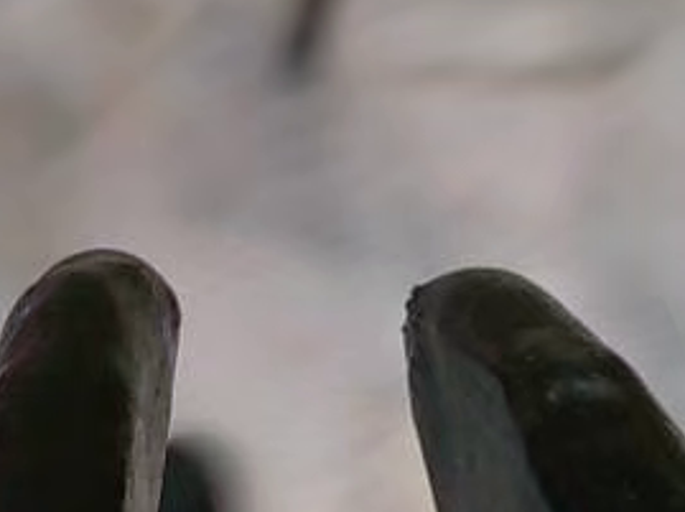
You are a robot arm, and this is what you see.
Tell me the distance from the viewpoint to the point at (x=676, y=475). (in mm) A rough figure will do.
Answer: About 66 mm.
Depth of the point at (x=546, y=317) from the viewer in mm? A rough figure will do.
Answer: About 83 mm.
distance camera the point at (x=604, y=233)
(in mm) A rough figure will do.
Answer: About 696 mm.
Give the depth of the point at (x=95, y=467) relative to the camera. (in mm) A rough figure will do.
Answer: About 64 mm.
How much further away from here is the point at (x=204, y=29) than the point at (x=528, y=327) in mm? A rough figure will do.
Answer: About 595 mm.
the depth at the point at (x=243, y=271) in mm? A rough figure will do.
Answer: About 657 mm.
